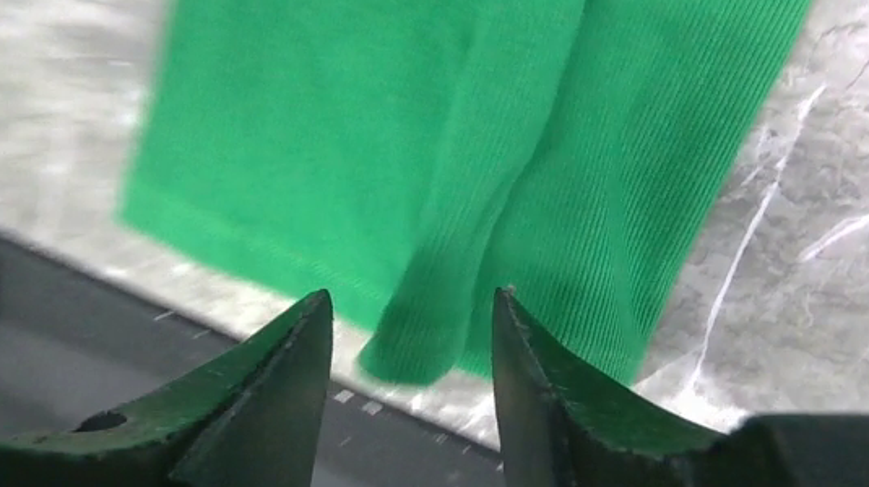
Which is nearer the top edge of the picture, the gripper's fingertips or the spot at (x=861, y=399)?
the gripper's fingertips
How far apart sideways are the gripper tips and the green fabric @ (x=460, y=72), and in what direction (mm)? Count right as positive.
13
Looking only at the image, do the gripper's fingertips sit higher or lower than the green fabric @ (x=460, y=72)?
lower
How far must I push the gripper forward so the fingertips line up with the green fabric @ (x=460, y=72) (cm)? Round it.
7
